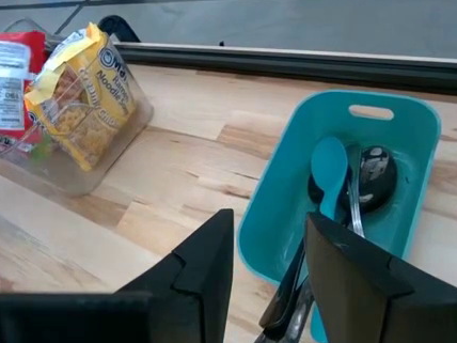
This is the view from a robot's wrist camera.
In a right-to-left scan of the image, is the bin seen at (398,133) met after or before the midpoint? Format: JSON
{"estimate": "before"}
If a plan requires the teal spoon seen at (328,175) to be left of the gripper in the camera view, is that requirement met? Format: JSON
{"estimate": "no"}
